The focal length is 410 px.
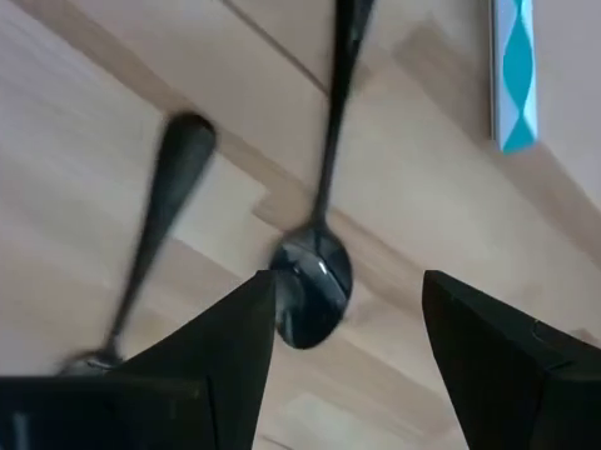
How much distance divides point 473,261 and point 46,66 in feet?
0.627

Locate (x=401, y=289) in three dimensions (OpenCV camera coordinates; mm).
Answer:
(49, 31, 197)

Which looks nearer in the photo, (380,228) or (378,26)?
(378,26)

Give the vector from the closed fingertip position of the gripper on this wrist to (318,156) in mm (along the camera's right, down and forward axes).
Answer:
(-9, -45, 55)

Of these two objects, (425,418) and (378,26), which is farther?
(425,418)

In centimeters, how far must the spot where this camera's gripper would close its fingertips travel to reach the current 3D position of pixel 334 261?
7.0

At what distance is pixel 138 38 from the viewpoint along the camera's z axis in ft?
0.464

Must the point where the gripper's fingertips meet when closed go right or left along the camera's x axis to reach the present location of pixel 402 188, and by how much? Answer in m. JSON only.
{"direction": "right", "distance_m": 0.027}

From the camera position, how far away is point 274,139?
16.0 cm

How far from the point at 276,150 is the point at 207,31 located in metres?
0.048

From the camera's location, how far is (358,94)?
0.150 metres

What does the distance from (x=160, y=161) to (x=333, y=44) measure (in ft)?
0.262

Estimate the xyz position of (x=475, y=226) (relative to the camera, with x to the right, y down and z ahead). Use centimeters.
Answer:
(7.9, 0.1, 17.9)

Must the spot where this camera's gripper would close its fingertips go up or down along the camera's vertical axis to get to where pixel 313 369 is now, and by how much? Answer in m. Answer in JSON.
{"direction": "down", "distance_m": 0.062}

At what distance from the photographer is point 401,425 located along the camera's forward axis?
0.253 metres

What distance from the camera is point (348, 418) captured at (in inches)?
9.81

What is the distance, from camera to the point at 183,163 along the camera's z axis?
0.535ft

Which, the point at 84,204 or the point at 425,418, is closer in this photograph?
the point at 84,204

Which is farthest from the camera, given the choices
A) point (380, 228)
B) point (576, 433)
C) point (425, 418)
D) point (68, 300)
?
point (425, 418)

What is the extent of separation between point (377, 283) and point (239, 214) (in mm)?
73

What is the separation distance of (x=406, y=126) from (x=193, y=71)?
8.2 cm

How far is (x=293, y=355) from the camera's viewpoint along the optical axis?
8.70 inches

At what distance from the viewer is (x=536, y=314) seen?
0.206m

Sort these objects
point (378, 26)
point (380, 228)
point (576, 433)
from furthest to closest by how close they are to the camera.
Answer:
point (380, 228)
point (378, 26)
point (576, 433)

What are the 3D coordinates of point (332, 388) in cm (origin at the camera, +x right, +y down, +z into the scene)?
(1.9, 9.4, 23.5)

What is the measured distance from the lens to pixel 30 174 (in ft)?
0.549

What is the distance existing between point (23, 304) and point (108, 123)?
10.8 cm
